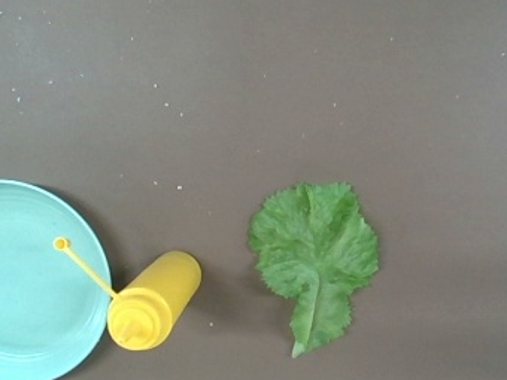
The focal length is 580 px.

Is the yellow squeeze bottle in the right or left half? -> left
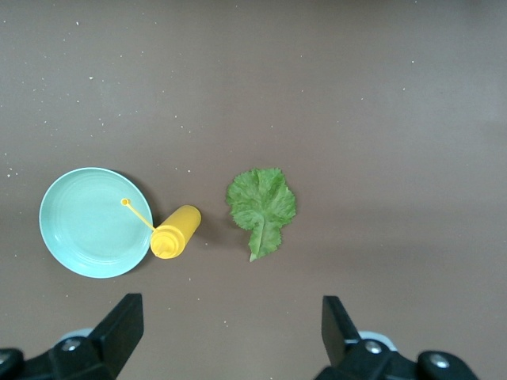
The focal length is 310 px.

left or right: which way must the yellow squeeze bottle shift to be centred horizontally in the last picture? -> right
